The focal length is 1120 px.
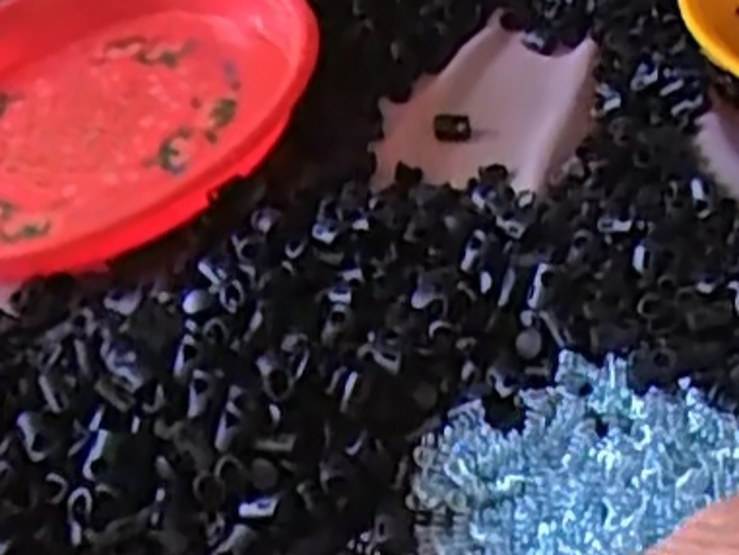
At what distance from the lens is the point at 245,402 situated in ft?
1.42

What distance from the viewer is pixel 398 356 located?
1.491 feet

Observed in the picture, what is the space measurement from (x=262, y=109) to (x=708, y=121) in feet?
0.76

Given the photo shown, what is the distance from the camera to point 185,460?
1.423ft

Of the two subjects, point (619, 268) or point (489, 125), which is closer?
point (619, 268)

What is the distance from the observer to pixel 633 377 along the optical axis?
1.411 feet

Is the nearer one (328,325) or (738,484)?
(738,484)

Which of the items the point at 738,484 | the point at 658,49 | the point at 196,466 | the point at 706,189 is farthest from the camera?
the point at 658,49

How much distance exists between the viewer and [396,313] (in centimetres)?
48.5

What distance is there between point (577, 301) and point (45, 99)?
0.36m

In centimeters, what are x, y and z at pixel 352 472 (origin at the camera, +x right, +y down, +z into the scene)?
(-0.6, 7.2, 41.9)

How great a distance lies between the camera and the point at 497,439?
0.42m

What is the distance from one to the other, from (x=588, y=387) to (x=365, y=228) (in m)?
0.13

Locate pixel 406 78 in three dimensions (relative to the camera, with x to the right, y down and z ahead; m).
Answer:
(0.022, -0.113, 0.649)

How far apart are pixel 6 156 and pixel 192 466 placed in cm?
28.3

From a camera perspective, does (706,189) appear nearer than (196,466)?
No

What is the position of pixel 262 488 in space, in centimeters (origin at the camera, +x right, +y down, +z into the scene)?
(-3.8, 7.7, 42.5)

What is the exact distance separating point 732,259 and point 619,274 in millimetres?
59

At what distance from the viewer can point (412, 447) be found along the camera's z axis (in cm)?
43.4

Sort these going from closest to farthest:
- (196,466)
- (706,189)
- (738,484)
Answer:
(738,484), (196,466), (706,189)

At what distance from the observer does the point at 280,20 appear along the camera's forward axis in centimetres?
65.9

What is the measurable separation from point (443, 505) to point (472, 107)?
0.28m

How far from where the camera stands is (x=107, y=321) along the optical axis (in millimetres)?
498
